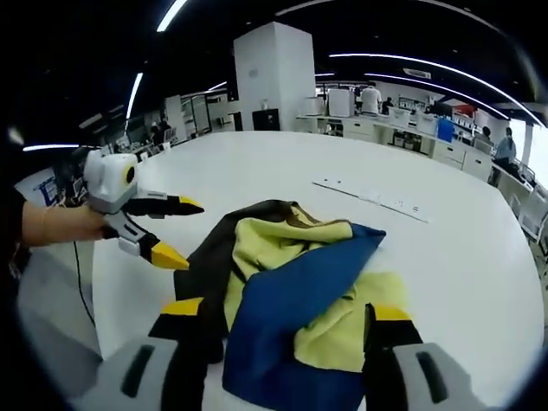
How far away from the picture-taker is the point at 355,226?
24.2 cm

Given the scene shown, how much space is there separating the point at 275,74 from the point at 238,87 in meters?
0.864

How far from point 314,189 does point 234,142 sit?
79.9 cm

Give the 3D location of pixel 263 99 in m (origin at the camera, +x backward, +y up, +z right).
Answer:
(-2.546, 1.685, -0.181)

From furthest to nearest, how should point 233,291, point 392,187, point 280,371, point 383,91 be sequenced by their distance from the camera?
point 383,91 > point 392,187 > point 233,291 > point 280,371

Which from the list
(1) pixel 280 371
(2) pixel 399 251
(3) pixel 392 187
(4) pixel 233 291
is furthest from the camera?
(3) pixel 392 187

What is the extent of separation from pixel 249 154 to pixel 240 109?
2767mm

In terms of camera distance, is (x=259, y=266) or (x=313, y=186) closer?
(x=259, y=266)

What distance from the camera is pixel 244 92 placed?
2.710 m

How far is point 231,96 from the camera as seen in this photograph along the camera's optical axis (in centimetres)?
297.2

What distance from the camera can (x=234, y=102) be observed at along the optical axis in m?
2.996

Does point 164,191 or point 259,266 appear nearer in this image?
point 259,266

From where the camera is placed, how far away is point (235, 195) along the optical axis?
0.436 m

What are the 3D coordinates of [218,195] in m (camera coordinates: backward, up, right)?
(-0.442, 0.025, -0.139)

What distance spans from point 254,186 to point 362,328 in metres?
0.394

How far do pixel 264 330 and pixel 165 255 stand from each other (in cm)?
11.0

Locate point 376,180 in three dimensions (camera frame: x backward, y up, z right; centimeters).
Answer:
(-43.7, 7.3, 27.6)

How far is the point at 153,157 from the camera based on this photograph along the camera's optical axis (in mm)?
1278

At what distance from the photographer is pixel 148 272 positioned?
23.9 cm

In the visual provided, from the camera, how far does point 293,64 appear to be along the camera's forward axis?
7.426ft

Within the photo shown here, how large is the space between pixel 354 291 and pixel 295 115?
9.568ft

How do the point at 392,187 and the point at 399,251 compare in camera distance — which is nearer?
the point at 399,251

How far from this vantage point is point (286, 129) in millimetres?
2635
